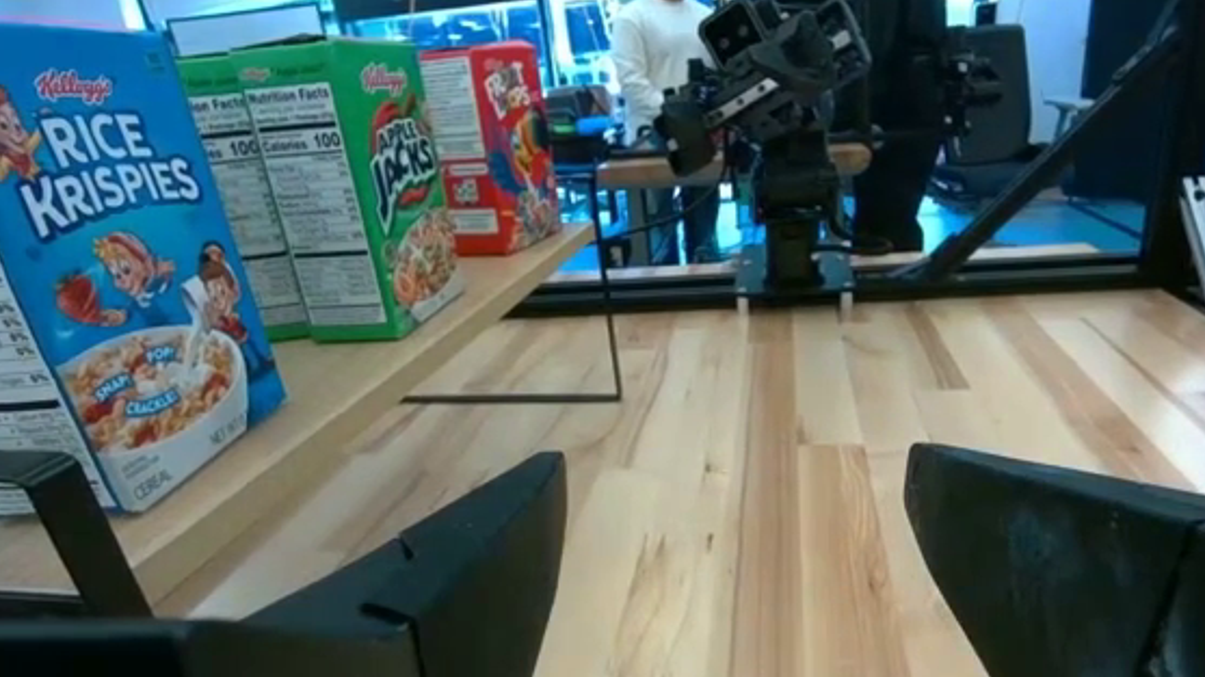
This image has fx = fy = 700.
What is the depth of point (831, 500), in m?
0.42
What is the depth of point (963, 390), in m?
0.54
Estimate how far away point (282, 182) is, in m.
0.28
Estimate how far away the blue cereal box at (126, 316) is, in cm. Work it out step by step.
Physical size ~ 13.1 cm
Edges: (126, 33), (126, 509)
Size in pixels = 509 - 33 = 476 px
Distance = focal length * physical size / size in pixels = 700 * 13.1 / 476 = 19.3 cm
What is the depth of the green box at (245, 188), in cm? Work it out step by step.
Physical size ~ 11.8 cm
Edges: (202, 57), (294, 336)
Size in pixels = sqrt((294 - 202)**2 + (336 - 57)**2) = 294 px
Distance = focal length * physical size / size in pixels = 700 * 11.8 / 294 = 28.1 cm
